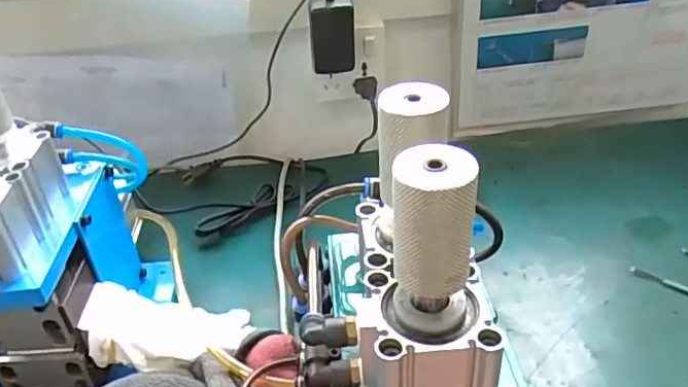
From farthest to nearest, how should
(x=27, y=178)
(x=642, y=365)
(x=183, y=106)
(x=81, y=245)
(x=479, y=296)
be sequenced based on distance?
(x=183, y=106) → (x=642, y=365) → (x=81, y=245) → (x=27, y=178) → (x=479, y=296)

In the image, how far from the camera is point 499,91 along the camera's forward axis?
72.4 cm

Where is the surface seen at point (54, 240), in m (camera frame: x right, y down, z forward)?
(-0.207, 0.033, 0.415)

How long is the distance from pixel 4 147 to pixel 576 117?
25.33 inches

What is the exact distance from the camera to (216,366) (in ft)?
1.436

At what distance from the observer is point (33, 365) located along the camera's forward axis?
1.442 ft

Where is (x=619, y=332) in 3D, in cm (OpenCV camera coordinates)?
(23.1, 11.7, 50.1)

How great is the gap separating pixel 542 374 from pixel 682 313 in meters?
0.146

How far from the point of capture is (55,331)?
0.414 m

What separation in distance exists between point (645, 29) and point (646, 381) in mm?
427

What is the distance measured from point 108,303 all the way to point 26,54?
0.345m

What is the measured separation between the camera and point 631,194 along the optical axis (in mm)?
641

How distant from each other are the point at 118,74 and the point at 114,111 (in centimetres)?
4.7

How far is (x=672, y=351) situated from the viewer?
0.484 metres

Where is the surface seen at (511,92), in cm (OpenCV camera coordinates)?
(20.5, -12.4, 72.8)

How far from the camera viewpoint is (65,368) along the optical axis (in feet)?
1.430

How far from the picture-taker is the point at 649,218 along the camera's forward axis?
0.611 metres

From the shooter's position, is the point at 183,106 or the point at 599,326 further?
the point at 183,106

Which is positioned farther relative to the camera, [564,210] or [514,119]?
[514,119]

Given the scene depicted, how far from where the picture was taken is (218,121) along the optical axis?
0.713 meters

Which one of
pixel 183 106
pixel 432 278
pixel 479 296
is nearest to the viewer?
pixel 432 278

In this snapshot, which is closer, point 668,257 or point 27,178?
point 27,178

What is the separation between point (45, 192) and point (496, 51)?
50.7 centimetres
